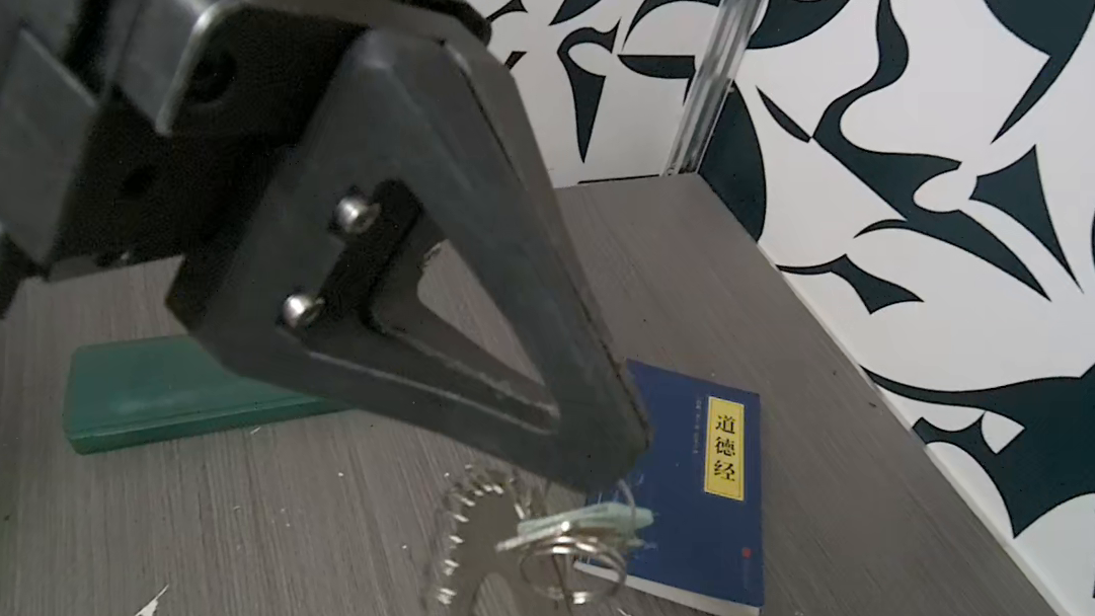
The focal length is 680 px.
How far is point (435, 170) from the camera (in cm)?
10.8
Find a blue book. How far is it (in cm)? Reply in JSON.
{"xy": [706, 493], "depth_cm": 51.5}
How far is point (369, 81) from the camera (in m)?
0.104
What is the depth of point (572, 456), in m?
0.123
